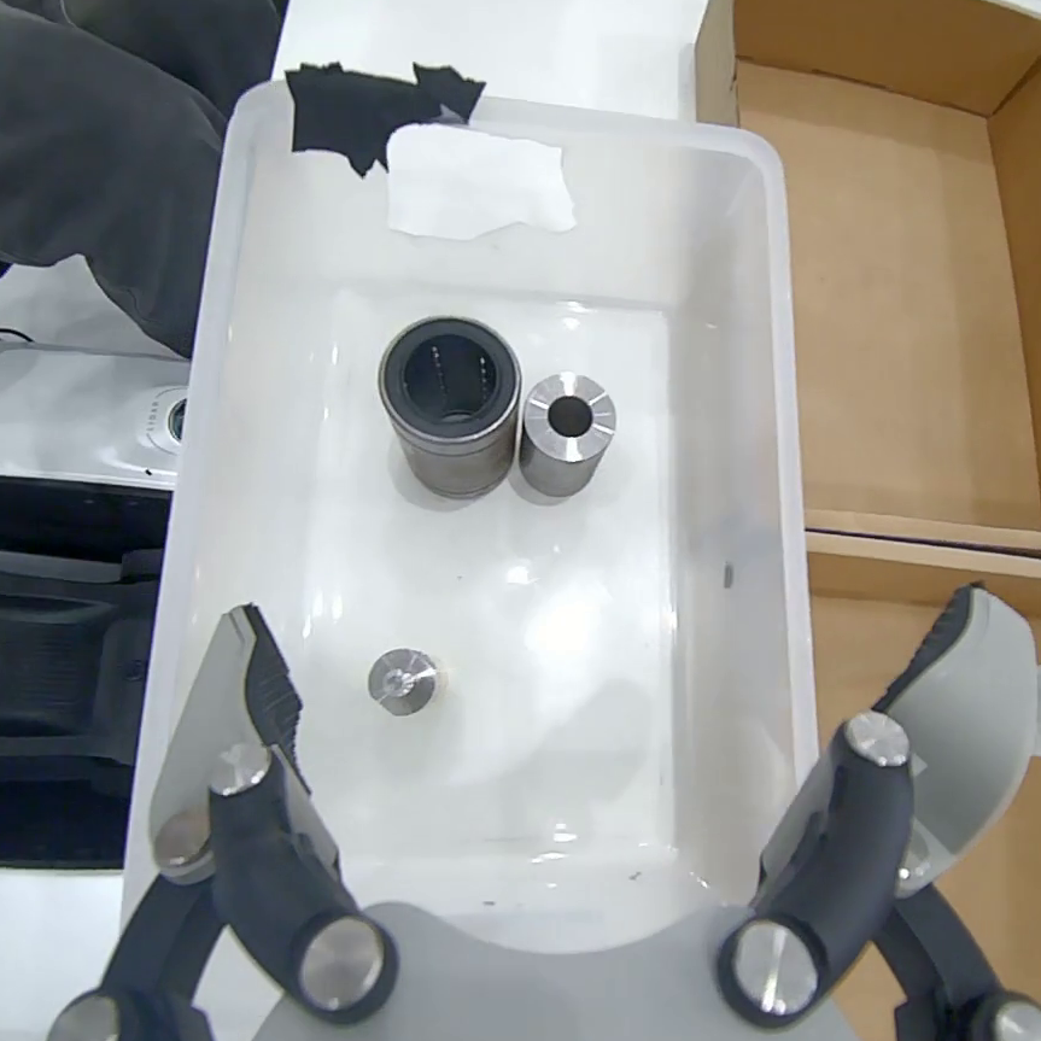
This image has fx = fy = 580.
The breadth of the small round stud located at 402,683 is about 1in.
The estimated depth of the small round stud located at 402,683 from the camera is 8in.
